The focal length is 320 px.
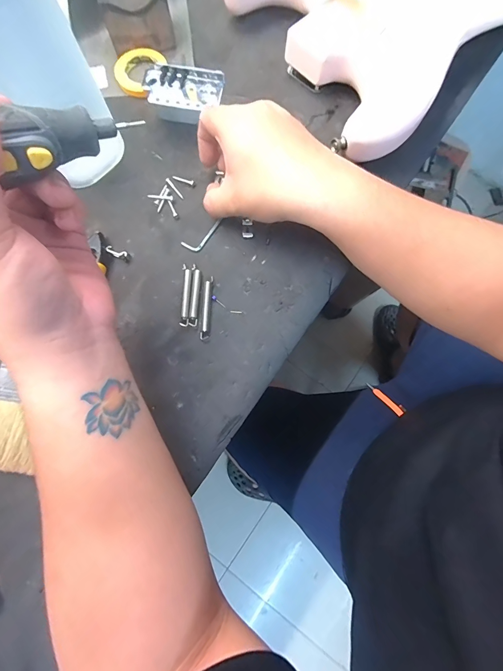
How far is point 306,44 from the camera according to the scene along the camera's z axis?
1.111ft

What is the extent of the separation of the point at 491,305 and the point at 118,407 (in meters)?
0.32

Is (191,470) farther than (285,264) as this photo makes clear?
No

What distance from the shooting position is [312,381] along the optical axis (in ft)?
3.37

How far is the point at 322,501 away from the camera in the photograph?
1.577 ft

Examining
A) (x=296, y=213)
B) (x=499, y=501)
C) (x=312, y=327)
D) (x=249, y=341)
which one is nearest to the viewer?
(x=499, y=501)

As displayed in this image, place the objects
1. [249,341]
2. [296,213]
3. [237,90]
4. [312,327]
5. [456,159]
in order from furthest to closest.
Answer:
1. [312,327]
2. [456,159]
3. [237,90]
4. [249,341]
5. [296,213]

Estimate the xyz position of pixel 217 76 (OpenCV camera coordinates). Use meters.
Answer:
(-0.035, -0.265, 0.329)

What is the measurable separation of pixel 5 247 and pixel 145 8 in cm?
36.2

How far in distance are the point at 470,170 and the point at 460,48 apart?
1076mm

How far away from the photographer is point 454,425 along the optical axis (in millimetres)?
325

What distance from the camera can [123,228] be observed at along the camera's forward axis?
0.34 meters

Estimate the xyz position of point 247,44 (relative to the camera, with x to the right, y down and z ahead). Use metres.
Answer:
(-0.005, -0.350, 0.387)

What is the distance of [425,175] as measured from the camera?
71.0cm

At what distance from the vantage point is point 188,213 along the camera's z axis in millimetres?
339

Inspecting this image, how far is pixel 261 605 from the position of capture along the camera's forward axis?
0.90m

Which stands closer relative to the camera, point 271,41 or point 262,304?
point 262,304

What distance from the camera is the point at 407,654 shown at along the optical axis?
0.17 meters

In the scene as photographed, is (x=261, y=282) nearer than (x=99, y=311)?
No

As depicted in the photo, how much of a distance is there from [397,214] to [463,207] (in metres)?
1.20

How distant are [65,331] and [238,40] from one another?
16.52 inches

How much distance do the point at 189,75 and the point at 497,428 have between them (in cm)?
44.4

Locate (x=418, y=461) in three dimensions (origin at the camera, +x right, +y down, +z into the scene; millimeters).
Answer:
(167, 126, 321)
